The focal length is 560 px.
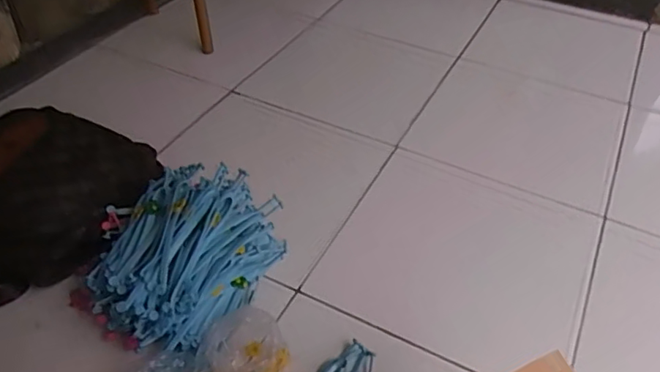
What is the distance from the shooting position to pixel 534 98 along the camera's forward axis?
123.3cm

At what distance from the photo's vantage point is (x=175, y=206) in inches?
29.05

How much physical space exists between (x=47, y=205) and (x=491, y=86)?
924 millimetres

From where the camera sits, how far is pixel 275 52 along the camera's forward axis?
1.272 metres

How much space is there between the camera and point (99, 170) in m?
0.810

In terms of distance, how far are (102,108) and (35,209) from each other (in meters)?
0.488

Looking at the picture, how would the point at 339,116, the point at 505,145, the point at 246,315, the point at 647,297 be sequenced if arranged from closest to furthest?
the point at 246,315, the point at 647,297, the point at 505,145, the point at 339,116

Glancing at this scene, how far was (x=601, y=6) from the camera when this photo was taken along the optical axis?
1.466 meters

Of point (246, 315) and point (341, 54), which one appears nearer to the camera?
point (246, 315)

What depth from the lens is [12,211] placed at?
2.499 ft

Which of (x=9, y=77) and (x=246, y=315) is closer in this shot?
(x=246, y=315)

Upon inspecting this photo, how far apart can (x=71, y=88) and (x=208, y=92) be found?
276mm

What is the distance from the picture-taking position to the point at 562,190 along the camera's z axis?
1.196 metres

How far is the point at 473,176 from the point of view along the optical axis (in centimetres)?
99.8

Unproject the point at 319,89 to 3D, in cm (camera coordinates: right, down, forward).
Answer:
(-2.6, -23.7, 136.6)

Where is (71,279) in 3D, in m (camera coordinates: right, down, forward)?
(-0.379, 0.137, 0.814)

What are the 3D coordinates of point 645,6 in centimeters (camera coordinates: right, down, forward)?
(81.6, -46.4, 143.5)

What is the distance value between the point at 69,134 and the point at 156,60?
48.6cm

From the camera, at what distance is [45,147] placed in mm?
812

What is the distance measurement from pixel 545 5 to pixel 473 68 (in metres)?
0.384

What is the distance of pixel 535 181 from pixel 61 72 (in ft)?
3.352

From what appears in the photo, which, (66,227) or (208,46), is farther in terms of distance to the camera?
(208,46)

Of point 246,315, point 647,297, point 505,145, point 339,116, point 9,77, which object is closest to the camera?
point 246,315
